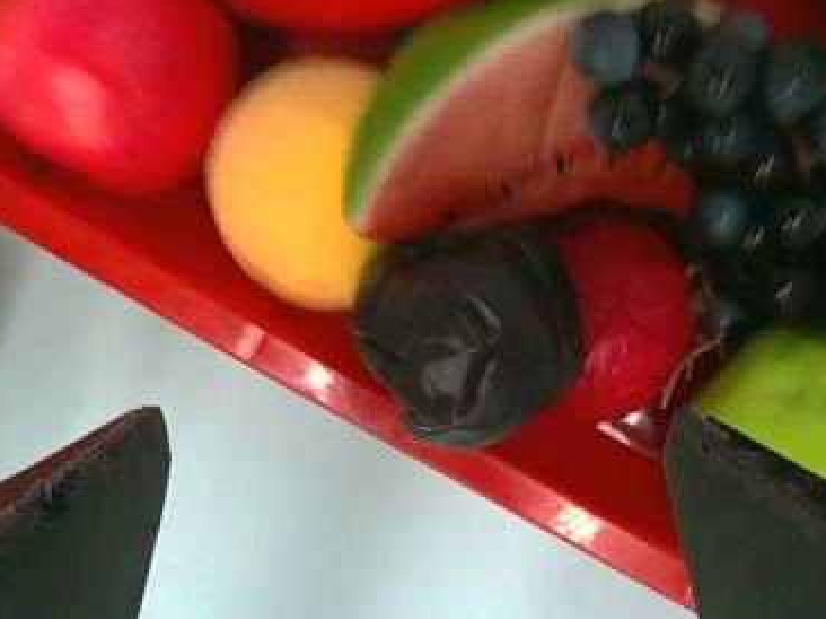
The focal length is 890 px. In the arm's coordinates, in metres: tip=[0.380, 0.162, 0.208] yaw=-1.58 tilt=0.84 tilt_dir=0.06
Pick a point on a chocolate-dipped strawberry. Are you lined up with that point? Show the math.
Chocolate-dipped strawberry: pixel (481, 330)
Where the gripper would land if it went straight down: (442, 377)
Gap right in the picture ~ 0.010 m
Gap up in the picture ~ 0.011 m
Picture right, in the arm's axes = (cos(yaw), sin(yaw)) = (cos(-1.58), sin(-1.58)) = (-0.009, -1.000)
Picture up, in the arm's axes = (-sin(yaw), cos(yaw)) = (1.000, -0.009)
Move = gap right * picture right + gap up * picture up = 0.010 * (-0.009, -1.000) + 0.011 * (1.000, -0.009) = (0.011, -0.010) m
New position = tip + move = (0.380, 0.162) + (0.011, -0.010) = (0.391, 0.152) m
Length of the move = sqrt(0.011**2 + (-0.010)**2) = 0.015 m
Lined up (within 0.02 m)? 0.015 < 0.02, so yes
